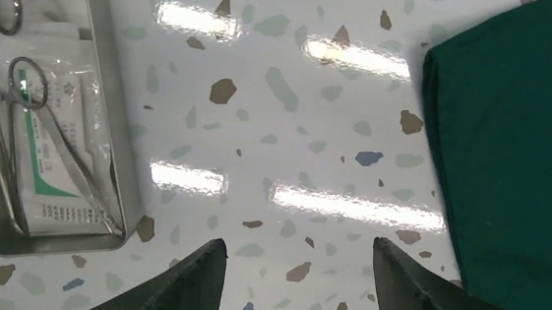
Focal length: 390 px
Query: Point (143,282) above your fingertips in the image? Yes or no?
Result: No
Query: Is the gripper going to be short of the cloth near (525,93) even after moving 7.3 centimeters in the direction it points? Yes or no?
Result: Yes
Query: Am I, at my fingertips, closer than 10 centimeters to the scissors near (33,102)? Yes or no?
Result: No
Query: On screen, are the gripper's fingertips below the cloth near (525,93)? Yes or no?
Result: Yes
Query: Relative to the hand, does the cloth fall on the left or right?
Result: Right
